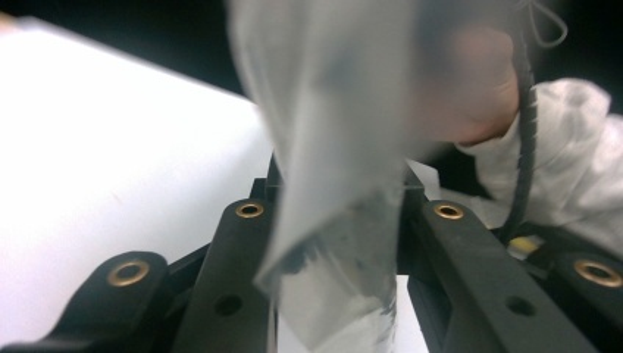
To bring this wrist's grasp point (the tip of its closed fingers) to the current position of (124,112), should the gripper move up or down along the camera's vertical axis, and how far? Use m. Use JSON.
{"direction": "up", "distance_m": 0.058}

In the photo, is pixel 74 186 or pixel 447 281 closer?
pixel 447 281

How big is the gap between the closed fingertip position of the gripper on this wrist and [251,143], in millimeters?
226

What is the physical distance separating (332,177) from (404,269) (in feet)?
0.108

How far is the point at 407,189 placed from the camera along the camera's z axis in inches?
3.43

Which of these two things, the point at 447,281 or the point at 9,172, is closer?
the point at 447,281

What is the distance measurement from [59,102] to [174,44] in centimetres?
18.5

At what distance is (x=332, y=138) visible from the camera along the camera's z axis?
0.290 feet

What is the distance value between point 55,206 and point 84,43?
286 millimetres

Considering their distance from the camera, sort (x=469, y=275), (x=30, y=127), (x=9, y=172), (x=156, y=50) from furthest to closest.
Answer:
(x=156, y=50)
(x=30, y=127)
(x=9, y=172)
(x=469, y=275)

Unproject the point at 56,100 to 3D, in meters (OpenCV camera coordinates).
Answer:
(-0.237, -0.071, 0.294)

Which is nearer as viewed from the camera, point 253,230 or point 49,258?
point 253,230

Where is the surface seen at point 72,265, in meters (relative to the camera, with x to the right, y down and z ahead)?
(-0.139, 0.052, 0.184)

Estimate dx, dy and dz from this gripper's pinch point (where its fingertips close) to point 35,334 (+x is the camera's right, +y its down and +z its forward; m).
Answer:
(-0.139, 0.081, 0.047)

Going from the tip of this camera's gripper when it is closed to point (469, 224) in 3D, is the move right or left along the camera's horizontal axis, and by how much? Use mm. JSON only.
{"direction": "right", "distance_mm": 32}

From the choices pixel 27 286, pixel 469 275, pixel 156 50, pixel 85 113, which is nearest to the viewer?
pixel 469 275

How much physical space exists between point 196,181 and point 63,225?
0.091m

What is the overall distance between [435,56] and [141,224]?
0.213m

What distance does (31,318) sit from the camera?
15.9 centimetres

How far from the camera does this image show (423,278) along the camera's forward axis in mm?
77

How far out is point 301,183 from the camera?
0.088m

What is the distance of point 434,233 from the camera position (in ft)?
0.232

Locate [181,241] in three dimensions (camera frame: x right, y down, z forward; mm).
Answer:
(-88, 44, 214)

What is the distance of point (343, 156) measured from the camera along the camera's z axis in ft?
0.287

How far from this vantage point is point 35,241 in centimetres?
18.9

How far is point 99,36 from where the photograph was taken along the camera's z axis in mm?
419

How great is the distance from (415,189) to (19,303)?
203mm
